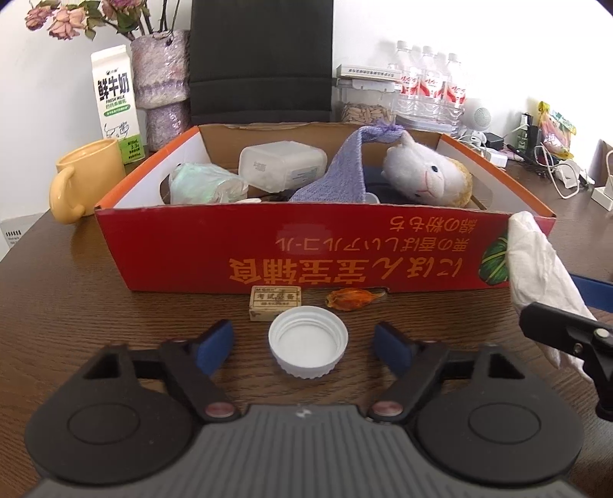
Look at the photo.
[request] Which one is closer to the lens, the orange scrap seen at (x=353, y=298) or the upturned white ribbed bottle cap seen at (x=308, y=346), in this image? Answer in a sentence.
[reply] Of the orange scrap seen at (x=353, y=298) and the upturned white ribbed bottle cap seen at (x=308, y=346), nearest the camera position is the upturned white ribbed bottle cap.
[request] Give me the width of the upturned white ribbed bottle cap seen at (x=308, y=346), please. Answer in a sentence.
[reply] The upturned white ribbed bottle cap seen at (x=308, y=346) measures 40 millimetres across.
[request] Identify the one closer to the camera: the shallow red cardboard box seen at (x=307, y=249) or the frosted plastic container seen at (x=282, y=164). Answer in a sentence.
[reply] The shallow red cardboard box seen at (x=307, y=249) and the frosted plastic container seen at (x=282, y=164) differ in depth, and the closer of them is the shallow red cardboard box.
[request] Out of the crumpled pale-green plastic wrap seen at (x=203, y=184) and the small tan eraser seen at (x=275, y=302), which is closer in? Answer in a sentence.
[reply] For the crumpled pale-green plastic wrap seen at (x=203, y=184) versus the small tan eraser seen at (x=275, y=302), closer to the camera is the small tan eraser.
